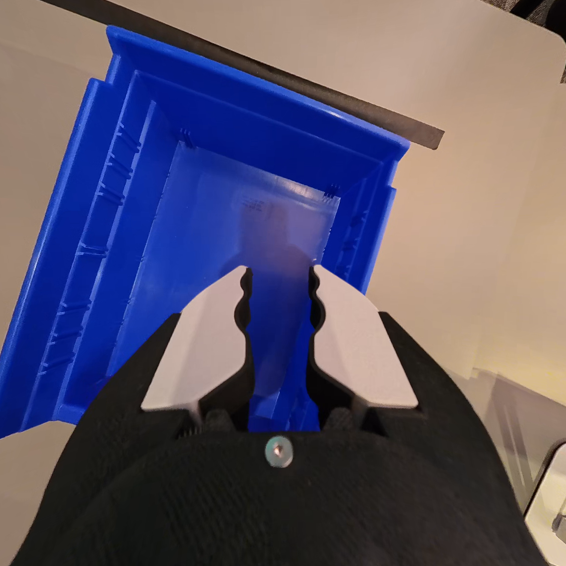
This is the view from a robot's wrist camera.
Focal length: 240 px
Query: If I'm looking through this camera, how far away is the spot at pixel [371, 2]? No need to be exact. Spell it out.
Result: twenty-seven centimetres
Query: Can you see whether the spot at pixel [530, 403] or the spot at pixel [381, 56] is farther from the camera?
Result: the spot at pixel [530, 403]
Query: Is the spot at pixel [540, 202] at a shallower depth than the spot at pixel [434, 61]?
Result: nope
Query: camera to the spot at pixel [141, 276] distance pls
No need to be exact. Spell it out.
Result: twenty-five centimetres
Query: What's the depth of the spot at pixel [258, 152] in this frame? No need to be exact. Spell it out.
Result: twenty-three centimetres
